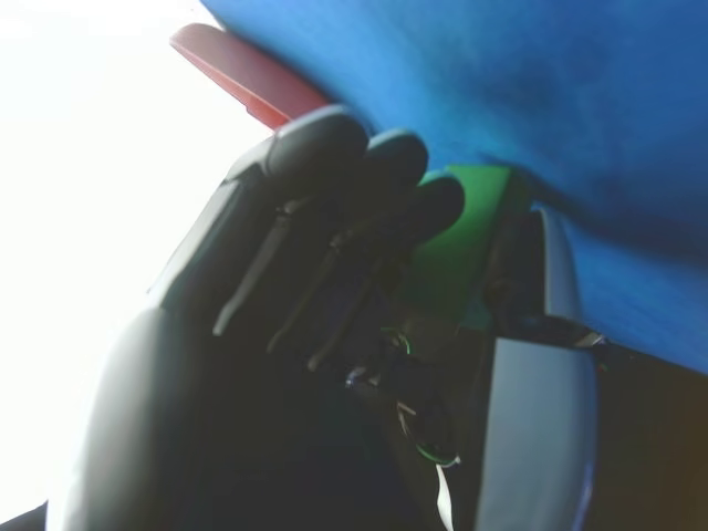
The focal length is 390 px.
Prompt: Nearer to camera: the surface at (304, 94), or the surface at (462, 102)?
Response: The surface at (462, 102), I think.

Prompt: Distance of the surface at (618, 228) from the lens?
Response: Estimated at 13.9 centimetres.

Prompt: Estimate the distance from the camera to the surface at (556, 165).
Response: Looks like 12.5 centimetres.

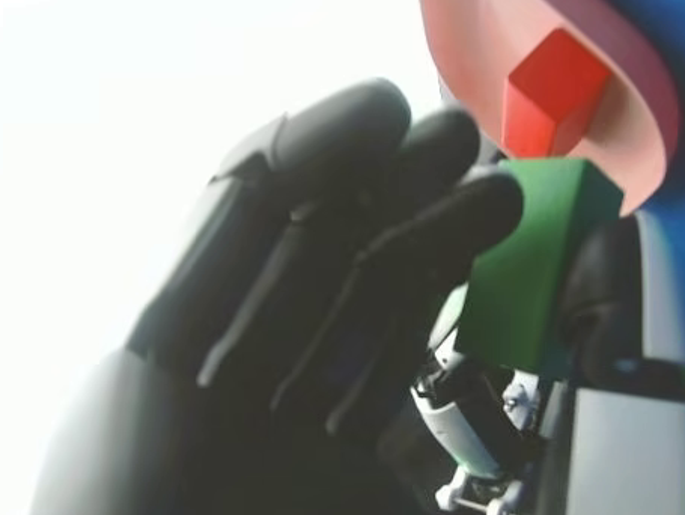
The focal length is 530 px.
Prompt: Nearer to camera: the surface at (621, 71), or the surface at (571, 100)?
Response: The surface at (621, 71), I think.

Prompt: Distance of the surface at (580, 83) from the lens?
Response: Estimated at 22.5 centimetres.

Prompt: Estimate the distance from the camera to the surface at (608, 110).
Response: Looks like 24.4 centimetres.

